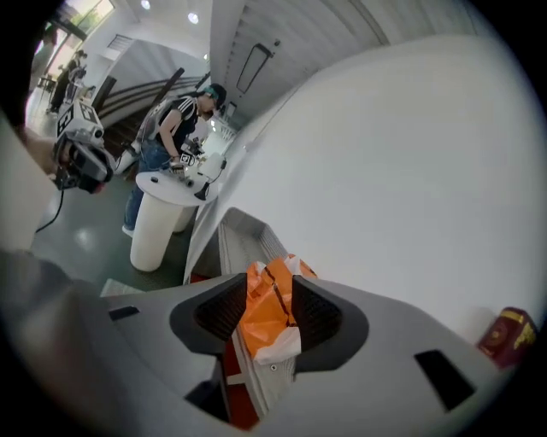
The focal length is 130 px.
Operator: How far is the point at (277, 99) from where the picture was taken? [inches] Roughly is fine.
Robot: ~64 inches
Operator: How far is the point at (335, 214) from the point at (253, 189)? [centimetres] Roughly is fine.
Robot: ~45 centimetres
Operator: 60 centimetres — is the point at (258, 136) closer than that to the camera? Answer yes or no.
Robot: No
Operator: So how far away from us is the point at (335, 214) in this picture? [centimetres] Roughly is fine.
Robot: ~24 centimetres
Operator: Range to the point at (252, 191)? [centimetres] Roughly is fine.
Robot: ~61 centimetres
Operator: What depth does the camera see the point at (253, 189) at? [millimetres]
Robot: ~616 millimetres
